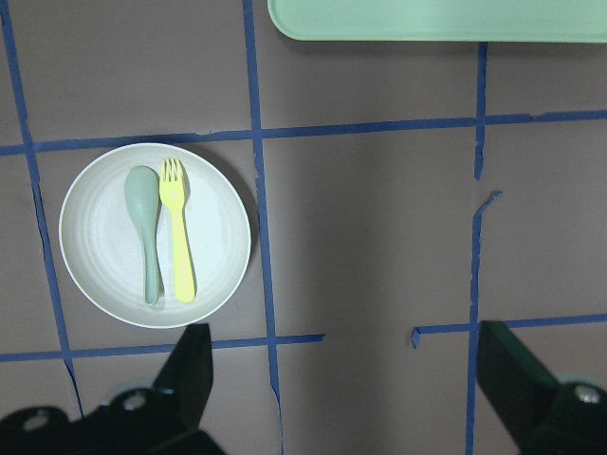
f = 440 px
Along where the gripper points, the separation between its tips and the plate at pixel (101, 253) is 31.5 centimeters.
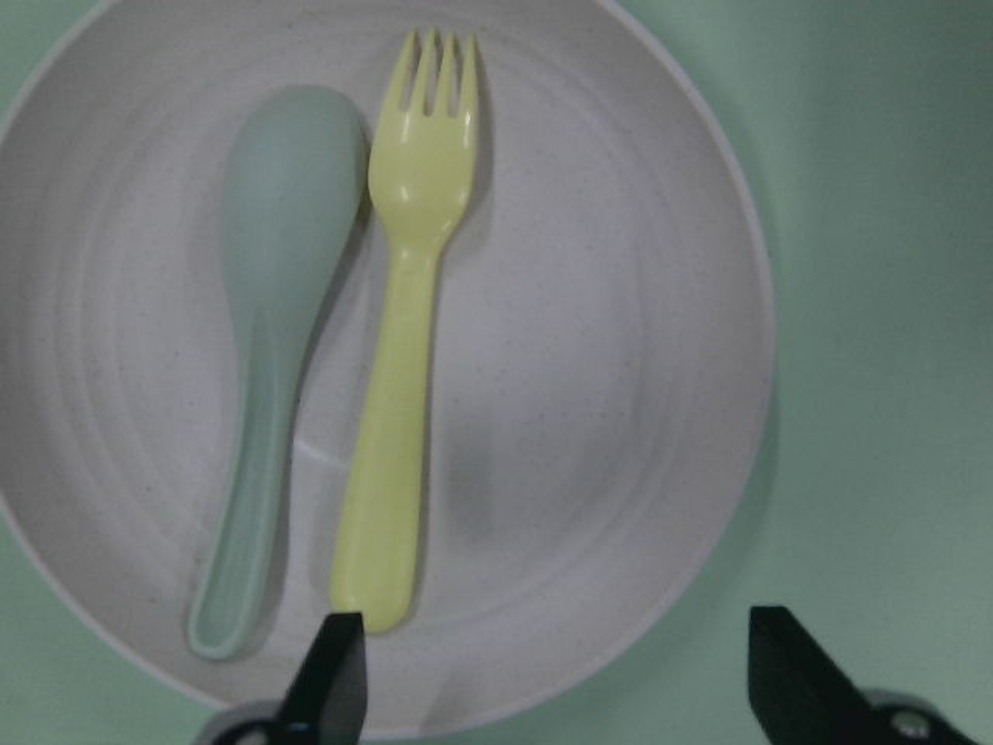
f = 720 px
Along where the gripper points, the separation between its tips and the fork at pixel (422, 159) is 3.1 centimeters.
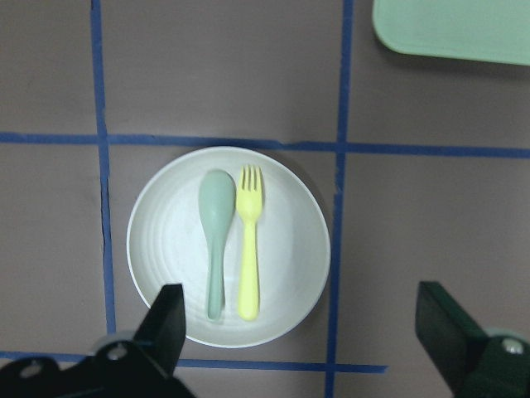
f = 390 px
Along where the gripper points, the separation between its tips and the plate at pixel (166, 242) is 23.0 centimeters.
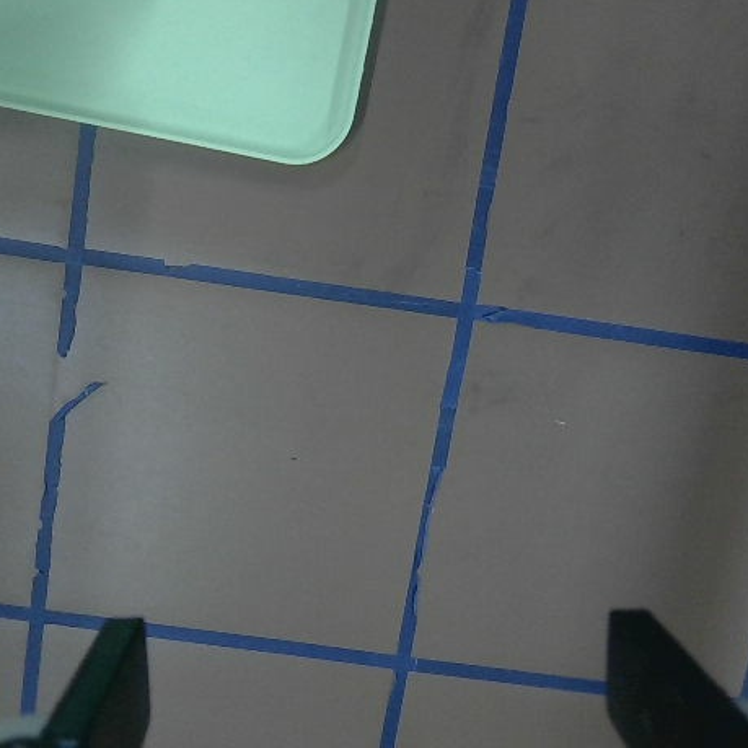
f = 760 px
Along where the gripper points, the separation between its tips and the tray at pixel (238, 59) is 30.3 centimeters.
